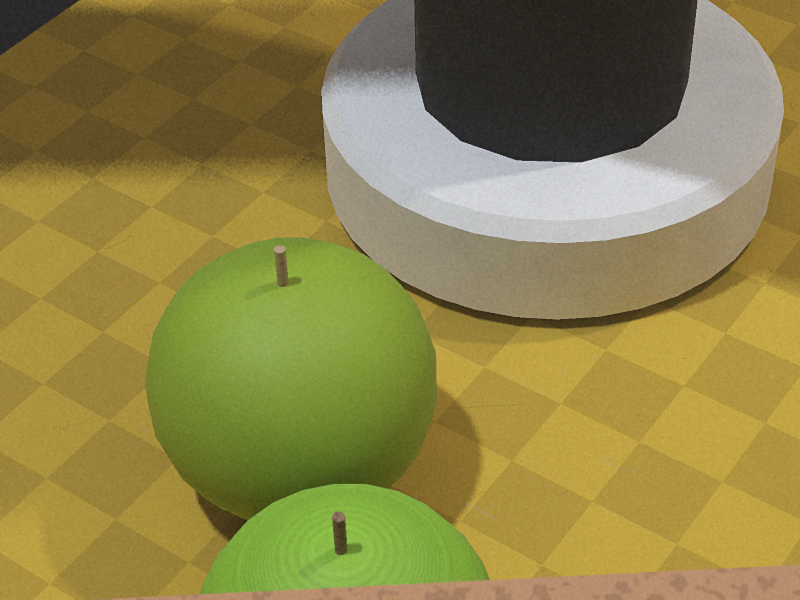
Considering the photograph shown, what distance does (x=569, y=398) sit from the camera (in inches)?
17.17

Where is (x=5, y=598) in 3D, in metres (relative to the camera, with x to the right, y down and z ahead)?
(-0.091, 0.069, 0.396)

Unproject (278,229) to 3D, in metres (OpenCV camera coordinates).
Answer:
(-0.034, -0.020, 0.485)

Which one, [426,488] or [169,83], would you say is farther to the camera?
[169,83]

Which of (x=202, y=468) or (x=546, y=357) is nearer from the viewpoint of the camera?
(x=202, y=468)

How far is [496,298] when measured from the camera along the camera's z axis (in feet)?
1.475

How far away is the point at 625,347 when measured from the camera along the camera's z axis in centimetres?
44.9

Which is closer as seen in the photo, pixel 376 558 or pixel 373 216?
pixel 376 558

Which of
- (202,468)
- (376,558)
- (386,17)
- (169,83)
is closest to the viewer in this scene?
(376,558)

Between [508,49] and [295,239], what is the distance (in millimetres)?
77

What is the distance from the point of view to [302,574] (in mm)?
328

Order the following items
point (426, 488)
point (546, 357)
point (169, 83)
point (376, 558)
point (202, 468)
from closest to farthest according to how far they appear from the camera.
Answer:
1. point (376, 558)
2. point (202, 468)
3. point (426, 488)
4. point (546, 357)
5. point (169, 83)

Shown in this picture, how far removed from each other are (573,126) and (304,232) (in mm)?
87

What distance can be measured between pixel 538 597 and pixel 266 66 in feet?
1.060

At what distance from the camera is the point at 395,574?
12.91 inches

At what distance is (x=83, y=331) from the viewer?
0.458 metres

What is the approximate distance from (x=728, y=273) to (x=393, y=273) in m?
0.091

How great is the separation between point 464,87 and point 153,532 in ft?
0.452

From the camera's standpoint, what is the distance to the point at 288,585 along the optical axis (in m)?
0.327

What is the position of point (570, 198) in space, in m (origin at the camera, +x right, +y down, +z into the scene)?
(0.044, -0.026, 0.439)

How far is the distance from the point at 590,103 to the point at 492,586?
21.2 cm

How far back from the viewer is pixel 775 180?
1.626 ft

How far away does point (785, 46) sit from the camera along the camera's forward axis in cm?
54.2
